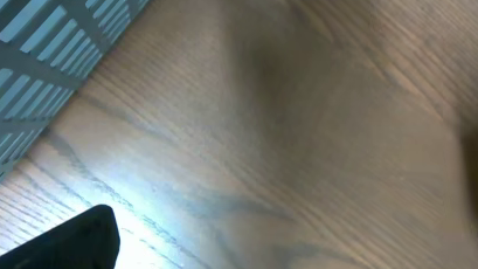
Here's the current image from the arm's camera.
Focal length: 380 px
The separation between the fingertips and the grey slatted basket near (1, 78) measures 17.1 centimeters.
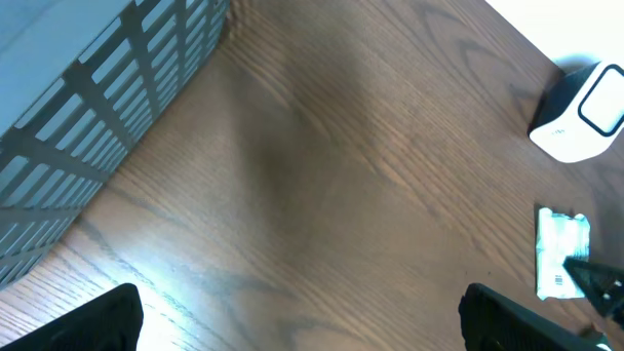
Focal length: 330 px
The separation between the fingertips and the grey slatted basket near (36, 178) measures 17.1 centimeters.
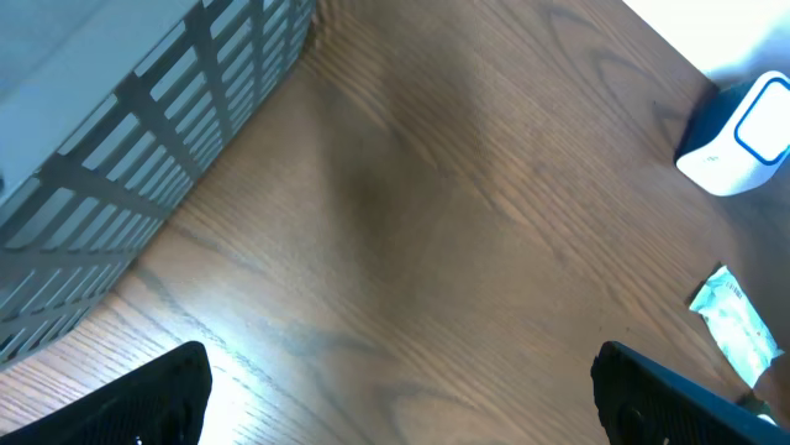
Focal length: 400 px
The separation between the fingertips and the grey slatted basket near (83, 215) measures 17.2 centimeters.
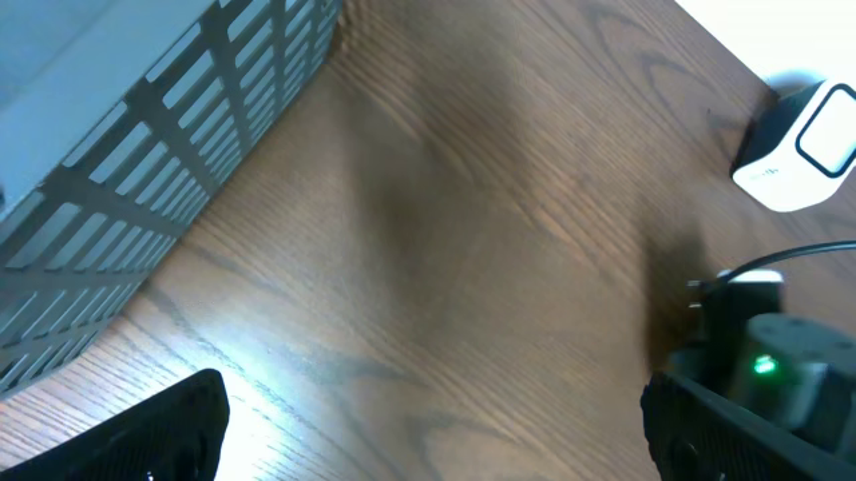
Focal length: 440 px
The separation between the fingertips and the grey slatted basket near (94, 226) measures 17.2 centimeters.
